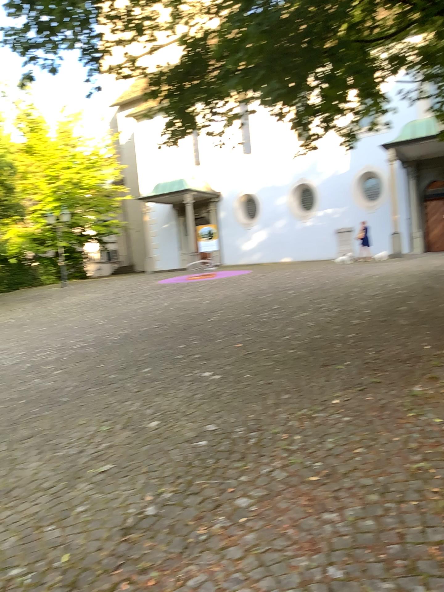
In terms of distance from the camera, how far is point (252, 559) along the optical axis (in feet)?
6.82

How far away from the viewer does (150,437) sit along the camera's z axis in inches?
142

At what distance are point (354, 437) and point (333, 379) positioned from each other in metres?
1.40

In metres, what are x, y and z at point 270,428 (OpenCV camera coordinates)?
(0.35, 0.98, 3.50)

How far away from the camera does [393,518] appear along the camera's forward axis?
2.21 metres

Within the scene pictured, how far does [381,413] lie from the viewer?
3.47 meters

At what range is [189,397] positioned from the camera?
448cm

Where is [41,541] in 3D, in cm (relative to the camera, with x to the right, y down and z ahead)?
(-89, 125, 244)

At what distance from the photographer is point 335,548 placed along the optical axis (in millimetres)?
2072

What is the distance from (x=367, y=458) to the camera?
2824mm

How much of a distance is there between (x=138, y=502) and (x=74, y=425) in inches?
64.6

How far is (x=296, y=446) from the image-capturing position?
312 cm

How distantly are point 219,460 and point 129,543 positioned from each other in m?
0.88

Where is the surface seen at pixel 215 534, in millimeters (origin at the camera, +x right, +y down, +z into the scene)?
(-28, 1140, 2289)

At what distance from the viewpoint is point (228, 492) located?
2.65 metres

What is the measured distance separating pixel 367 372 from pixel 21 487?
3.07 m
